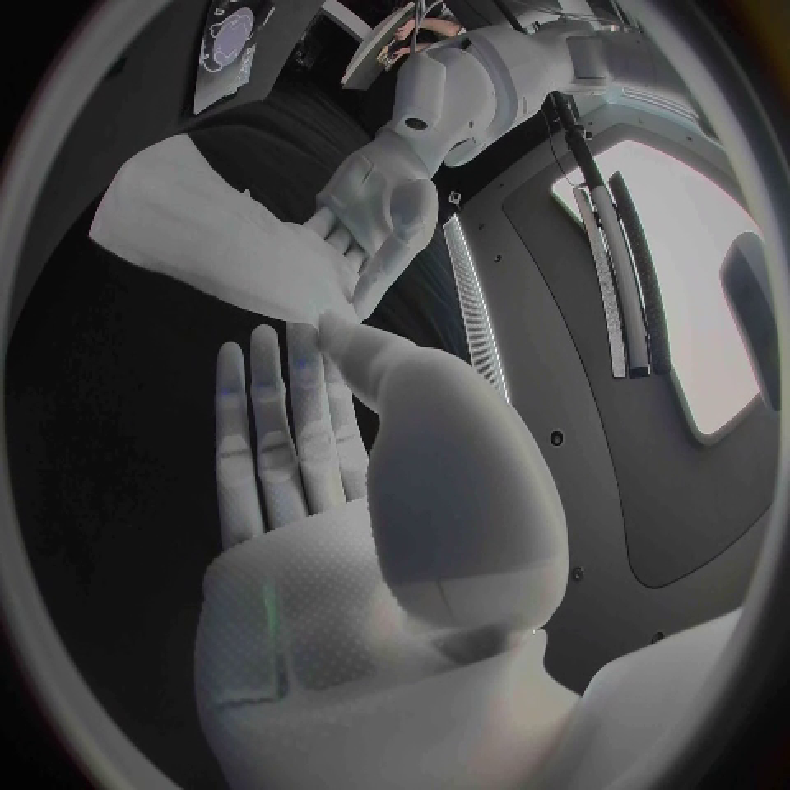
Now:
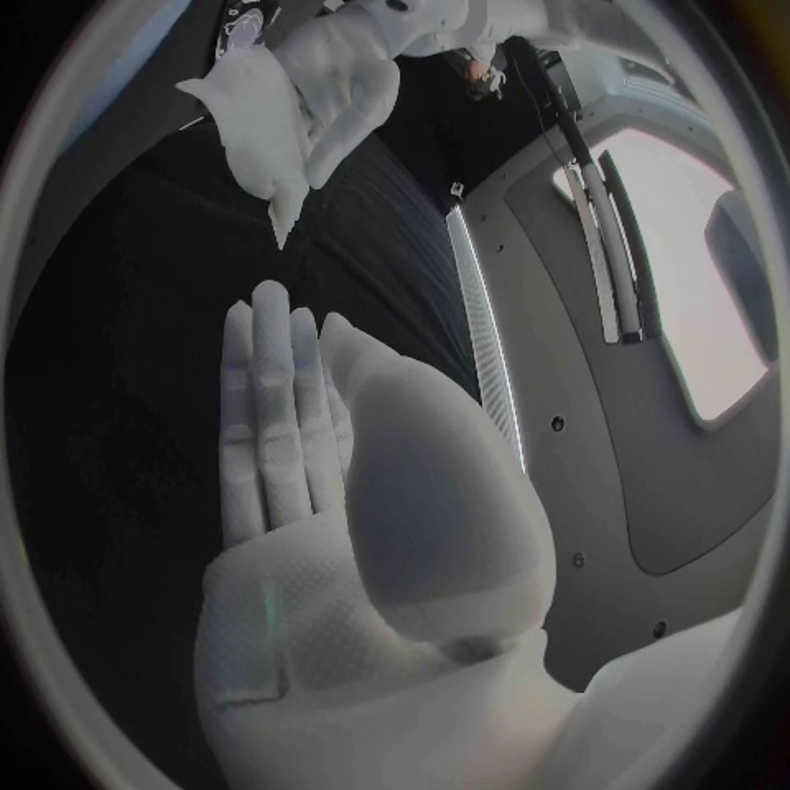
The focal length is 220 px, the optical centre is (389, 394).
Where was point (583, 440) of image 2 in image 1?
[582, 455]
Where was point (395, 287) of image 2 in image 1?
[394, 302]
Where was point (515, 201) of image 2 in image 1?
[514, 211]
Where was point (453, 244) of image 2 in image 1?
[451, 254]
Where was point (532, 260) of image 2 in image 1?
[531, 272]
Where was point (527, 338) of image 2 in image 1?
[526, 352]
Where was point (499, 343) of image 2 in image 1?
[498, 356]
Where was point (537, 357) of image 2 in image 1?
[536, 372]
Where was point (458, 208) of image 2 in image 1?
[455, 217]
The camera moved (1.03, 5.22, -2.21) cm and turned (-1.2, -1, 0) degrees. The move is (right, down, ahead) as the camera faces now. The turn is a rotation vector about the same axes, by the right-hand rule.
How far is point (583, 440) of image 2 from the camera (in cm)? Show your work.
Same point in image 1: (582, 455)
Lens distortion: too large to triangulate
Depth by eye ≈ 98.7 cm
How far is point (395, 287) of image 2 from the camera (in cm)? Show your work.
Same point in image 1: (394, 302)
Lens distortion: too large to triangulate
Depth by eye ≈ 113.2 cm
